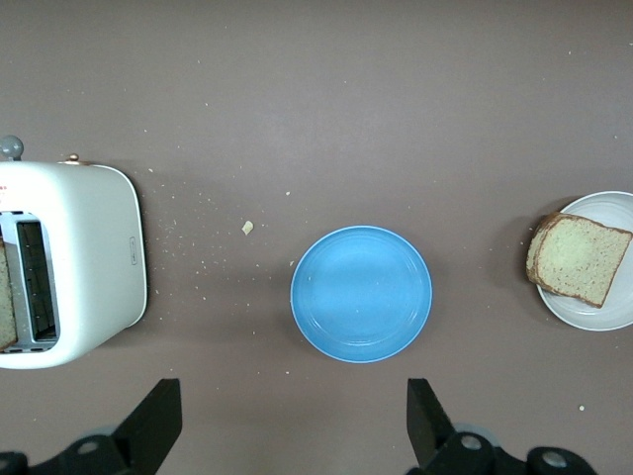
What is the lateral distance, with direction, from the gripper tips to the toaster at (x=84, y=263)?
A) right by 242 millimeters B) left by 242 millimeters

B) left by 242 millimeters

In the picture from the camera on the wrist, what's the up/down difference between the toaster at (x=84, y=263) and the gripper's direction line?

up by 17 millimeters

Forward gap along the tool axis between gripper tips and the toaster at (x=84, y=263)?
A) 245 millimeters B) 360 millimeters C) 528 millimeters D) 167 millimeters

A) 245 millimeters

